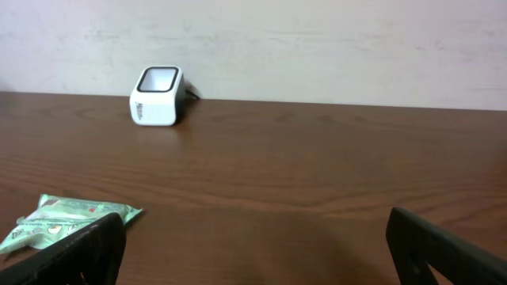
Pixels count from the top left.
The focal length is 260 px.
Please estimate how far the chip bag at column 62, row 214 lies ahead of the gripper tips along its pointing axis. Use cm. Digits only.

14.3

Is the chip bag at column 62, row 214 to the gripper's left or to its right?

left

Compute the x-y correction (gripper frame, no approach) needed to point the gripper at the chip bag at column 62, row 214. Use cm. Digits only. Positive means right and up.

-20.4, -11.5

